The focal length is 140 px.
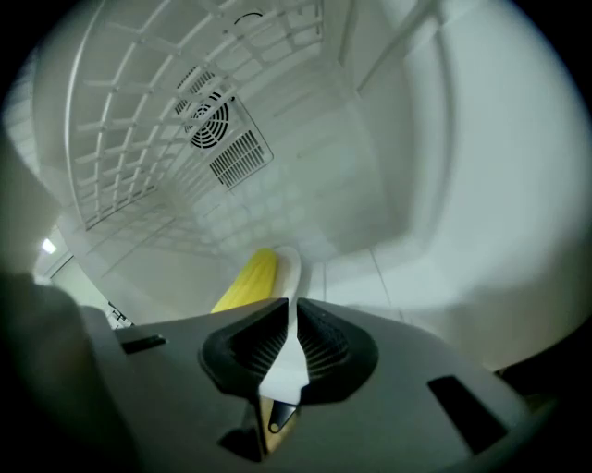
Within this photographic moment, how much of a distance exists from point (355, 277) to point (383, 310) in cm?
4.9

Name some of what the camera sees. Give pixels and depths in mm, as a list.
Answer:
- round fan vent (214, 121): 139 mm
- corn (248, 280): 163 mm

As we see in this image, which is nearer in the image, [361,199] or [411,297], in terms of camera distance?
[411,297]

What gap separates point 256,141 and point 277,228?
0.135 m

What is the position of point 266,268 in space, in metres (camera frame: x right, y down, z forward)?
(-0.039, 0.047, 0.186)

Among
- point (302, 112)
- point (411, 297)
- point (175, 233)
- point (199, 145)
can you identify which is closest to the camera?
point (411, 297)

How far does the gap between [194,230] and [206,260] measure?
7.0cm

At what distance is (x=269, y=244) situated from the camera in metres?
0.252

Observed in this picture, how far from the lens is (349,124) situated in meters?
0.132

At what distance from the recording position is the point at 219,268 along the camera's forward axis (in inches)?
11.39

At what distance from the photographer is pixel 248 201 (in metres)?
0.215

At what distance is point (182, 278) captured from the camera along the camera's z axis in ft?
0.690

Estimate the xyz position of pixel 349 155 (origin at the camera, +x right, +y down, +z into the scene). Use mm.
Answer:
(66, -96, 152)

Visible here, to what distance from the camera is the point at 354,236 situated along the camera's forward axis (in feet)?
0.643

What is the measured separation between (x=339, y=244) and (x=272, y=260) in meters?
0.103

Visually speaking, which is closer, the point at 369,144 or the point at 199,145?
the point at 369,144

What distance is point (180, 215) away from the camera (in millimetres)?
241

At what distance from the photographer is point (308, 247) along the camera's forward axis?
229 millimetres
